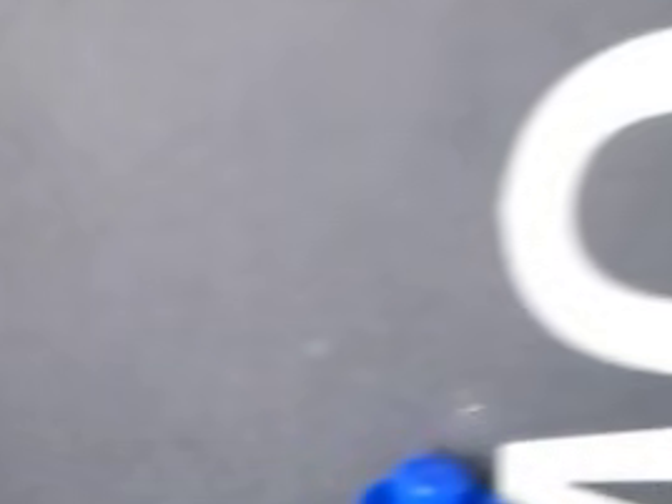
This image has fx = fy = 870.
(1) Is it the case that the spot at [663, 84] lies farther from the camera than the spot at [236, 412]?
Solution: no
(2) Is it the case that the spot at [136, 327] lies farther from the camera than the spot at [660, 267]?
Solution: yes
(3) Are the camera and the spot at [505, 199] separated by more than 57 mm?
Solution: yes
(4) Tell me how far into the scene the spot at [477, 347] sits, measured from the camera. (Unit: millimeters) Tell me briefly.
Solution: Estimated at 111 mm.
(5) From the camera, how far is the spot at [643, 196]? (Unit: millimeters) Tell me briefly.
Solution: The depth is 101 mm.
